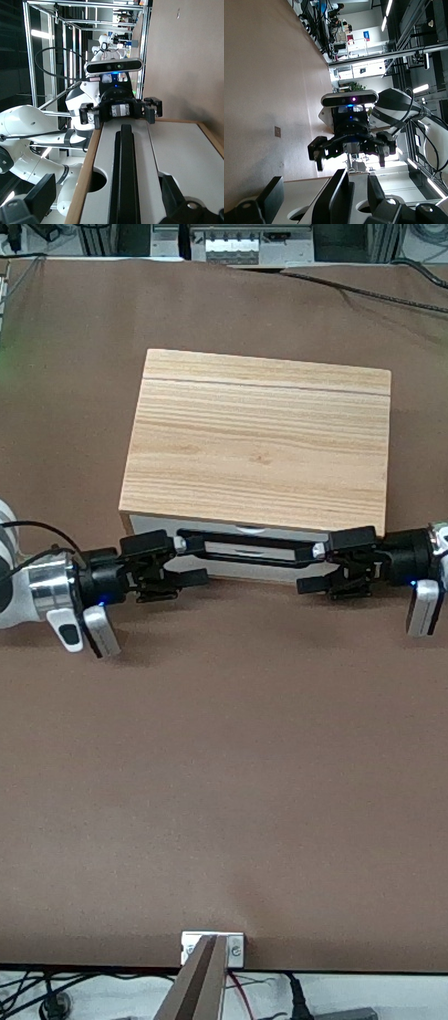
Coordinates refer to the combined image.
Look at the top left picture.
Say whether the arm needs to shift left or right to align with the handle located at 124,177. Pretty sure it's right.
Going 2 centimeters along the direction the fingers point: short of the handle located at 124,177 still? no
